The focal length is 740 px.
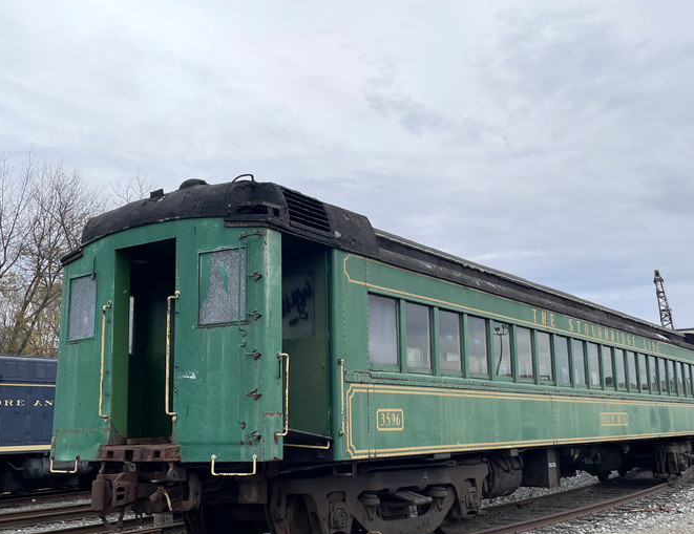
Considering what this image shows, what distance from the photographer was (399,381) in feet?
25.6

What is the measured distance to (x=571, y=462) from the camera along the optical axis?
12.5 meters

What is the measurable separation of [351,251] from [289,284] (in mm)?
779

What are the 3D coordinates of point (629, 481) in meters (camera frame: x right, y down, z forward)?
(6.57, 4.99, 17.01)

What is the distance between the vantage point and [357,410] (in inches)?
282

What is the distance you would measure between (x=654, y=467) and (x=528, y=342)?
7338 millimetres

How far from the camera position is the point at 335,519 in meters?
7.21

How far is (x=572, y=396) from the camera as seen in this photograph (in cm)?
1137

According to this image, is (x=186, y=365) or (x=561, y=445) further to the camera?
(x=561, y=445)

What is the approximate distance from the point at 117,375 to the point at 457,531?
181 inches

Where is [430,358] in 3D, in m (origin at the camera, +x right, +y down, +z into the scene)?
(0.97, 1.05, 8.46)

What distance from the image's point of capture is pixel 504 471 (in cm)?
988

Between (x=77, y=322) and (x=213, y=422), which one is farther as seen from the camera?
(x=77, y=322)

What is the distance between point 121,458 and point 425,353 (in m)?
3.52

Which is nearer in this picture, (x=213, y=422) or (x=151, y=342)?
(x=213, y=422)

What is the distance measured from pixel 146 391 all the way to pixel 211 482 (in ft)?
5.04

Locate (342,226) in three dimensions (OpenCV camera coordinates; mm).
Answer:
(-43, -413, 7523)

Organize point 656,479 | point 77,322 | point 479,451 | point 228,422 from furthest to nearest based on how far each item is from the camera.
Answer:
1. point 656,479
2. point 479,451
3. point 77,322
4. point 228,422

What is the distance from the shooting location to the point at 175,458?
642cm

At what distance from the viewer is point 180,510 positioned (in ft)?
21.0

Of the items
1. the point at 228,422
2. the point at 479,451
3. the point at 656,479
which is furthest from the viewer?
the point at 656,479

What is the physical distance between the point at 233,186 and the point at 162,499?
9.63 feet

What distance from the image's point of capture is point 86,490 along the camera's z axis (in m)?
17.9
